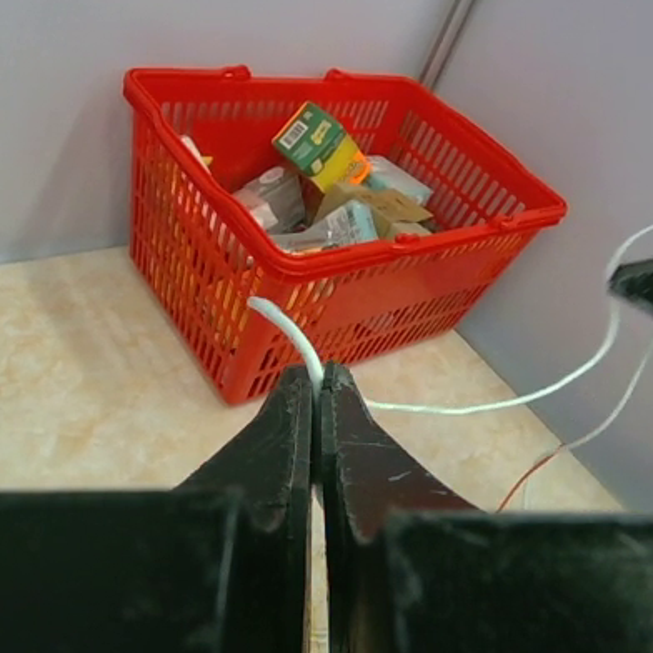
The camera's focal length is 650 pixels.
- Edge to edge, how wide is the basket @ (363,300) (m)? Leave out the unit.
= 0.508
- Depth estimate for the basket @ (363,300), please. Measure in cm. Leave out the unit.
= 66.3
